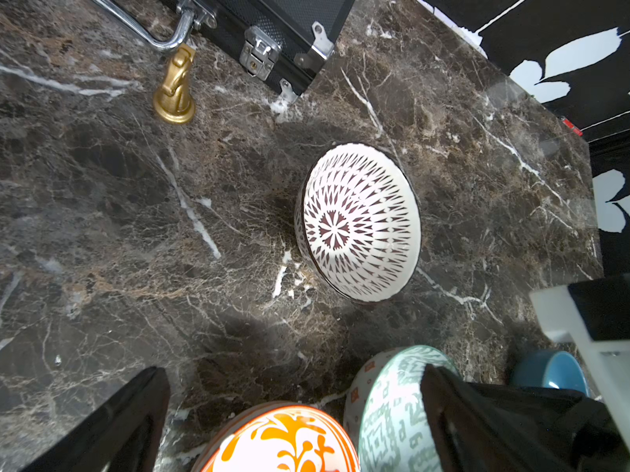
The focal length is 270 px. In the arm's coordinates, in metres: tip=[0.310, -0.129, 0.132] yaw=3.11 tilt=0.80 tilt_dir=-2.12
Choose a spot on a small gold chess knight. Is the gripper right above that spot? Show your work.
Small gold chess knight: at (173, 102)
Spot straight below the gripper: (222, 332)
Gap right in the picture ≈ -0.048 m
Gap up in the picture ≈ 0.146 m
Picture right, in the arm's axes = (cos(yaw), sin(yaw)) = (cos(3.11), sin(3.11)) = (-1.000, 0.032)
Picture up, in the arm's axes = (-sin(yaw), cos(yaw)) = (-0.032, -1.000)
Move = gap right × picture right + gap up × picture up = -0.048 × (-1.000, 0.032) + 0.146 × (-0.032, -1.000) = (0.043, -0.148) m
Target = tip + move = (0.310, -0.129) + (0.043, -0.148) = (0.353, -0.277) m
Length of the move = √(0.043² + (-0.148)²) = 0.154 m
Lined up (within 0.02 m)? 0.154 ≥ 0.02, so no
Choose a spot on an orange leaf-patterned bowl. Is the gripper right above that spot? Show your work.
Orange leaf-patterned bowl: at (286, 436)
Spot straight below the gripper: (222, 332)
Gap right in the picture ≈ 0.029 m
Gap up in the picture ≈ -0.051 m
Picture right, in the arm's axes = (cos(yaw), sin(yaw)) = (cos(3.11), sin(3.11)) = (-1.000, 0.032)
Picture up, in the arm's axes = (-sin(yaw), cos(yaw)) = (-0.032, -1.000)
Move = gap right × picture right + gap up × picture up = 0.029 × (-1.000, 0.032) + (-0.051) × (-0.032, -1.000) = (-0.027, 0.052) m
Target = tip + move = (0.310, -0.129) + (-0.027, 0.052) = (0.283, -0.077) m
Length of the move = √((-0.027)² + 0.052²) = 0.059 m
Lined up (within 0.02 m)? 0.059 ≥ 0.02, so no
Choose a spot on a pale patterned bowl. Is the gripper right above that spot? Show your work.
Pale patterned bowl: at (357, 212)
Spot straight below the gripper: (222, 332)
Gap right in the picture ≈ 0.100 m
Gap up in the picture ≈ 0.089 m
Picture right, in the arm's axes = (cos(yaw), sin(yaw)) = (cos(3.11), sin(3.11)) = (-1.000, 0.032)
Picture up, in the arm's axes = (-sin(yaw), cos(yaw)) = (-0.032, -1.000)
Move = gap right × picture right + gap up × picture up = 0.100 × (-1.000, 0.032) + 0.089 × (-0.032, -1.000) = (-0.103, -0.086) m
Target = tip + move = (0.310, -0.129) + (-0.103, -0.086) = (0.207, -0.215) m
Length of the move = √((-0.103)² + (-0.086)²) = 0.134 m
Lined up (within 0.02 m)? 0.134 ≥ 0.02, so no
